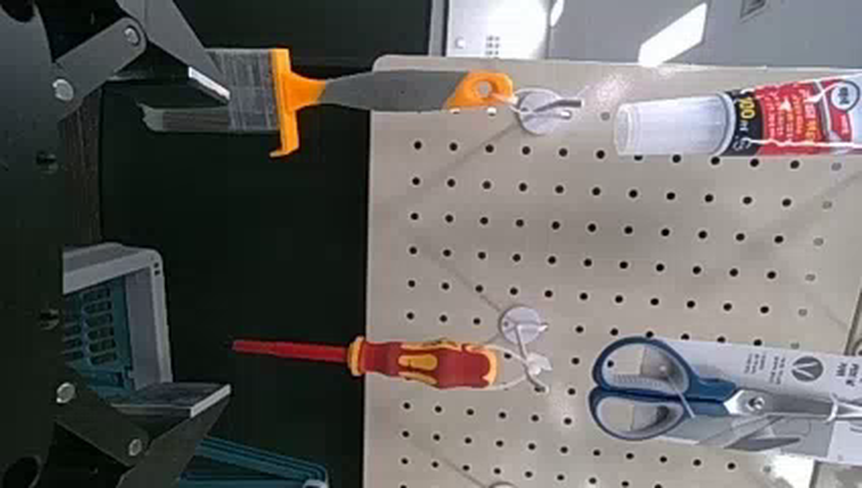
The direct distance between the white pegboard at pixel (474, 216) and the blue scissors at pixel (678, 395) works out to 196mm.
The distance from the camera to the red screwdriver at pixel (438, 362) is 299mm.
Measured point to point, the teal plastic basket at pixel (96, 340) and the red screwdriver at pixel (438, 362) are 230mm apart.
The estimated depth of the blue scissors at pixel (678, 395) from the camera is 285mm.
